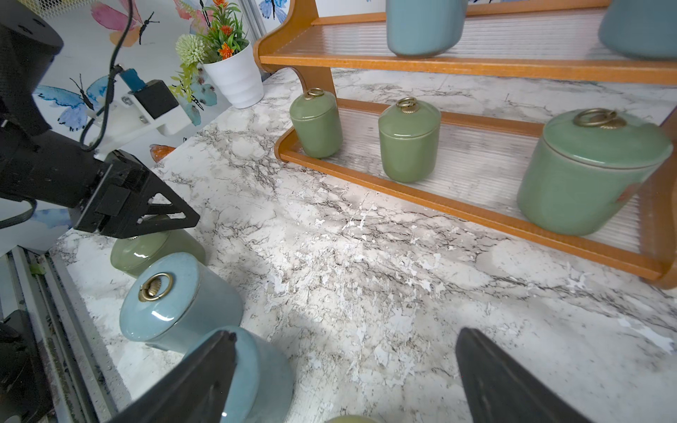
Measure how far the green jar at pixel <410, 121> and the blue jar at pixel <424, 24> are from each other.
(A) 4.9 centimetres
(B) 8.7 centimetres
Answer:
B
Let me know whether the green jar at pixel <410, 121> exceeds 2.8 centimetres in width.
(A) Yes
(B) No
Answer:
A
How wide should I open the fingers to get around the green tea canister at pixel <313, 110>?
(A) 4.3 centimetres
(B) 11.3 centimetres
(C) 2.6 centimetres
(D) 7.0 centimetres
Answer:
D
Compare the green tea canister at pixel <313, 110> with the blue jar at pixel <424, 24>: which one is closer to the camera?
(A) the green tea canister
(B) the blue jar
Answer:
B
